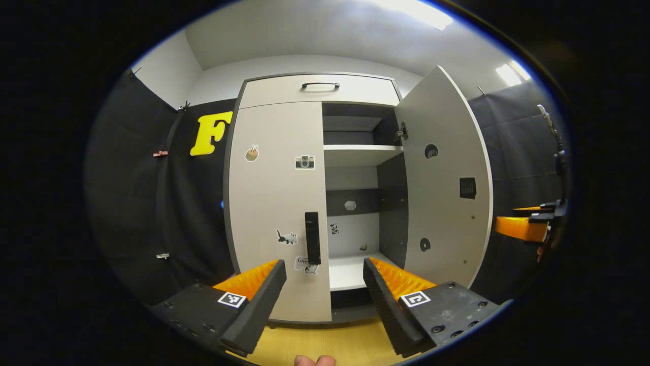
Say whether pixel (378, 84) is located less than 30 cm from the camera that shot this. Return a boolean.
false
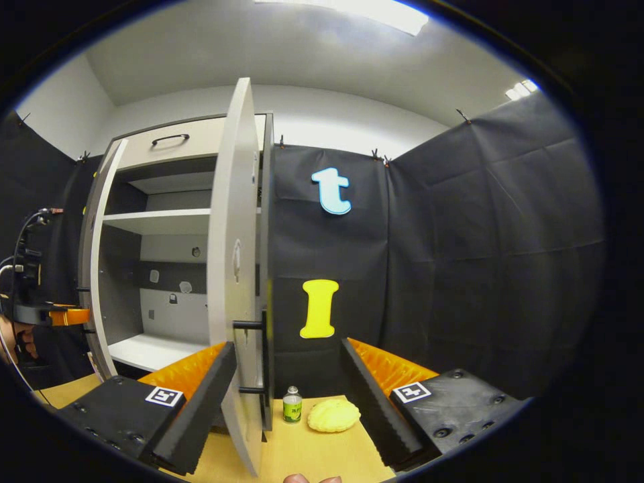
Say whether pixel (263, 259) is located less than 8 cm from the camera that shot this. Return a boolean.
false
